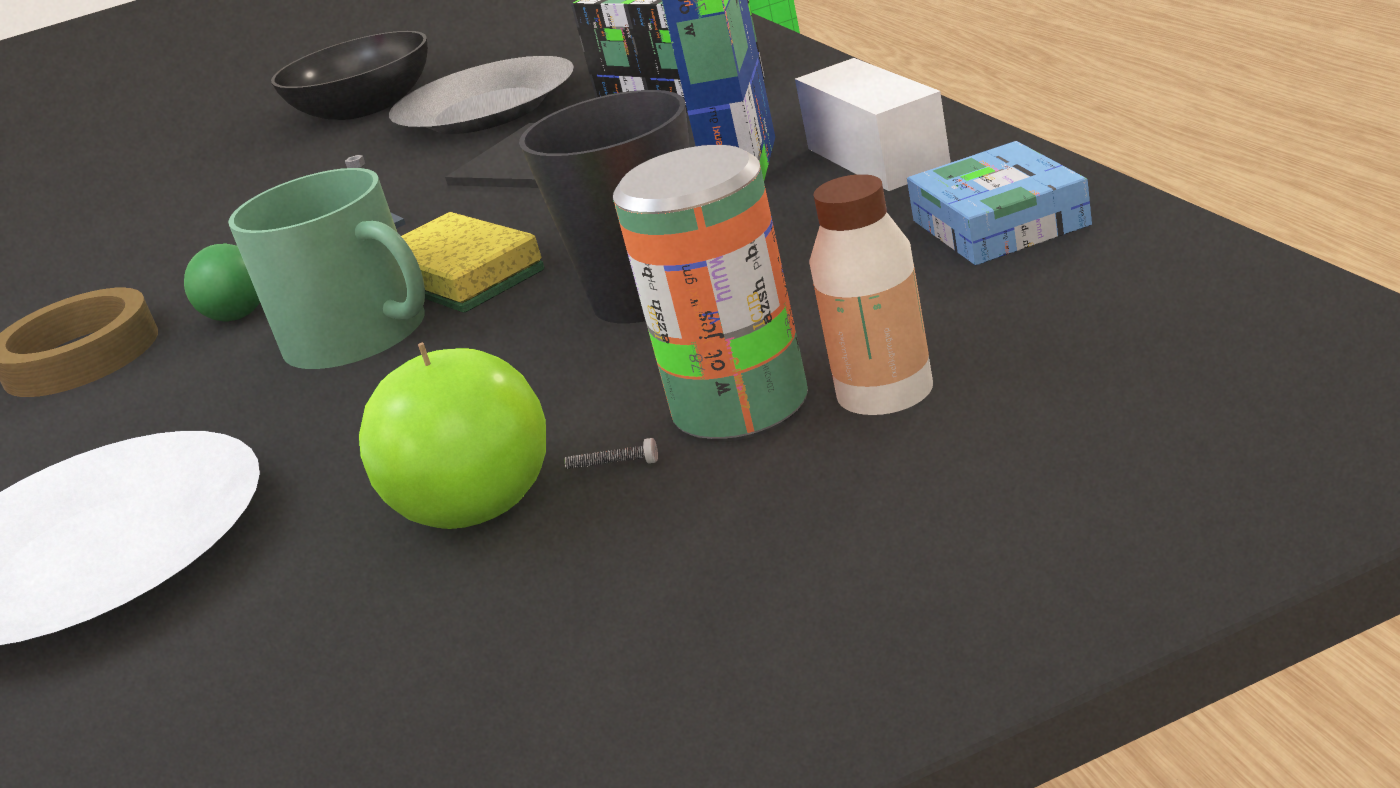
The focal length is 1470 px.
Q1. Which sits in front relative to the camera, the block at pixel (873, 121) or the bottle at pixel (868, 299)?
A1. The bottle.

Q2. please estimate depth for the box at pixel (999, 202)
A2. Approximately 76.9 cm.

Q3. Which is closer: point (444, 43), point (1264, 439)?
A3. Point (1264, 439).

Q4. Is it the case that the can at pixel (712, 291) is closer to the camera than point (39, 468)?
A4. Yes.

